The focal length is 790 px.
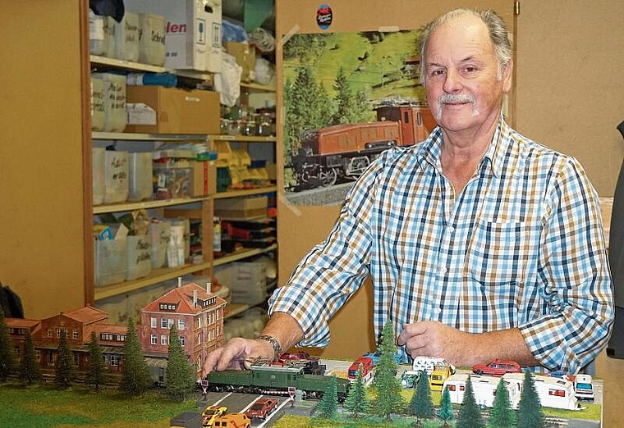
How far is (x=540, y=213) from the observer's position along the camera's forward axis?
193 cm

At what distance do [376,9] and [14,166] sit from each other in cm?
155

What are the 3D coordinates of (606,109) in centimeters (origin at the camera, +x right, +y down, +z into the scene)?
(111, -40, 298)

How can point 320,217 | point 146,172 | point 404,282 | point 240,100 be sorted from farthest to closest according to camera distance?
1. point 240,100
2. point 146,172
3. point 320,217
4. point 404,282

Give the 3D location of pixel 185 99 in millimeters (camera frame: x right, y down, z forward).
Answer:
(-683, -617, 4246)

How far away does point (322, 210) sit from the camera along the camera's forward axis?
3.26 m

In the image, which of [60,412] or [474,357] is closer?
[60,412]

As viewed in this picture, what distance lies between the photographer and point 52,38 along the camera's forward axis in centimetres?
317

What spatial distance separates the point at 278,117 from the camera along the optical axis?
3320mm

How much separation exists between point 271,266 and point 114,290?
80.1 inches

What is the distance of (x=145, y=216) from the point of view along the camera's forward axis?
419 centimetres

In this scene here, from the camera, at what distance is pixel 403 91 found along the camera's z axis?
10.5ft

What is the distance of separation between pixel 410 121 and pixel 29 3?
158 centimetres

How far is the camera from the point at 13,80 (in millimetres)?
3016

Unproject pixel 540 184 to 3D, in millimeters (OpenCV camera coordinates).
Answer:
(565, -74, 1946)

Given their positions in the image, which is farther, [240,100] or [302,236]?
[240,100]

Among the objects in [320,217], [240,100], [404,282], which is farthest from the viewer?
[240,100]

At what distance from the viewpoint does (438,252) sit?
80.0 inches

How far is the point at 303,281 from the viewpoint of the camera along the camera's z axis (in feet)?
6.74

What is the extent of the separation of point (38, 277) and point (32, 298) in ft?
0.29

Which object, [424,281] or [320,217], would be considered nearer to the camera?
[424,281]

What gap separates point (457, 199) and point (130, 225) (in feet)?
7.88

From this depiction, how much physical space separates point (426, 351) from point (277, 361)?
372mm
